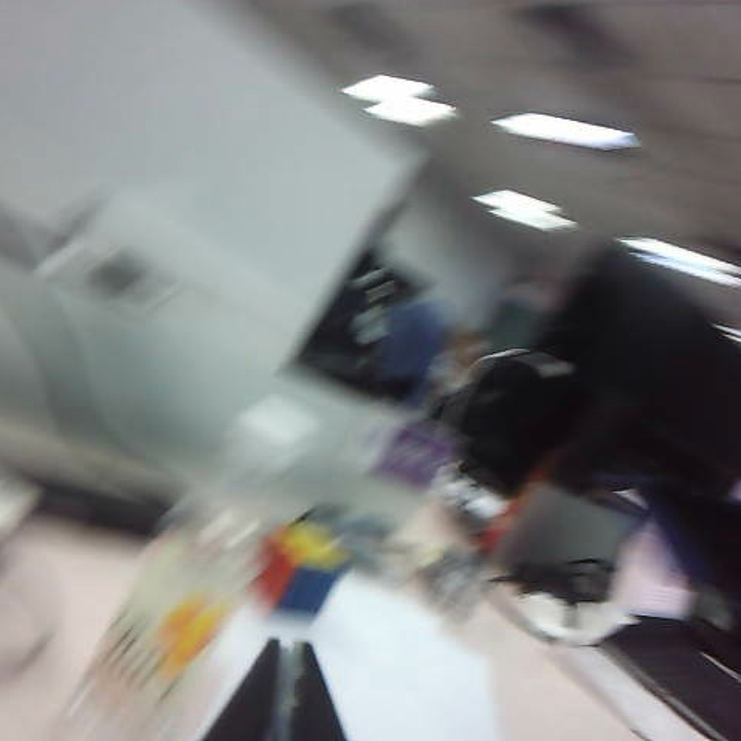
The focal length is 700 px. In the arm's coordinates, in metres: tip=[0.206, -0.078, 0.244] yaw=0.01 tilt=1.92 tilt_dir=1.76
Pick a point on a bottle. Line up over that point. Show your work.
Bottle: at (182, 617)
Going straight down, the gripper lands: below the picture
Offset right in the picture: about -0.015 m
Offset up in the picture: about 0.280 m
Picture right, in the arm's axes = (cos(yaw), sin(yaw)) = (cos(0.01), sin(0.01)) = (1.000, 0.010)
Picture up, in the arm's axes = (-sin(yaw), cos(yaw)) = (-0.010, 1.000)
Move = offset right * picture right + offset up * picture up = -0.015 * (1.000, 0.010) + 0.280 * (-0.010, 1.000) = (-0.018, 0.280) m
Goal = tip + move = (0.206, -0.078) + (-0.018, 0.280) = (0.188, 0.202) m
Length of the move = sqrt((-0.018)^2 + 0.280^2) = 0.281 m
Already lined up (within 0.02 m)? 0.281 >= 0.02, so no
